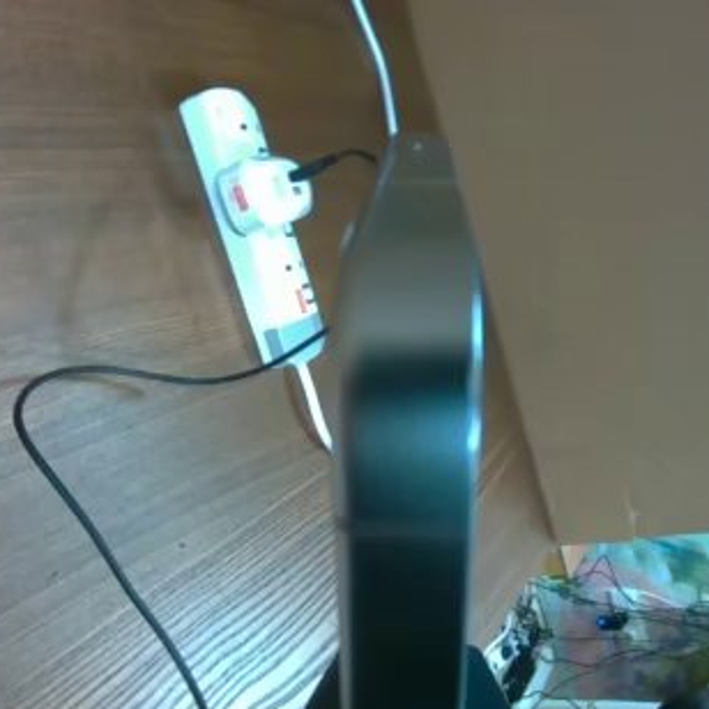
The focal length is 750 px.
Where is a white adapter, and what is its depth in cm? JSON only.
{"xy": [256, 203], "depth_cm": 51.5}
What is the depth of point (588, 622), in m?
2.66
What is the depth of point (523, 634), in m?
2.72
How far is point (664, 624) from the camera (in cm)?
249.8
